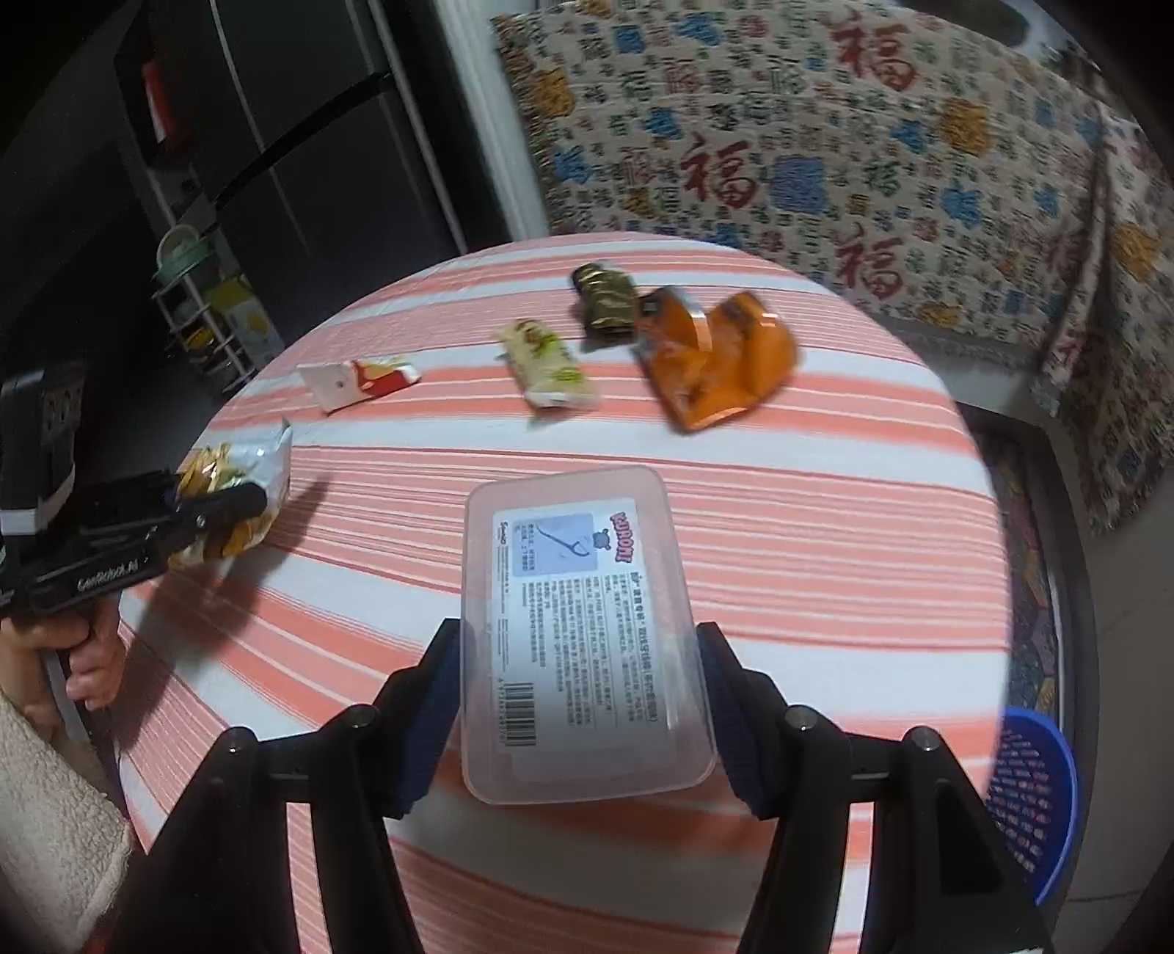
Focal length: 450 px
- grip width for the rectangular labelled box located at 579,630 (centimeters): 5.7
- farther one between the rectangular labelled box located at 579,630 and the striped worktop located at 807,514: striped worktop
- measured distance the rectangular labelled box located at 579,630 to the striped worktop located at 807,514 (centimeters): 13.3
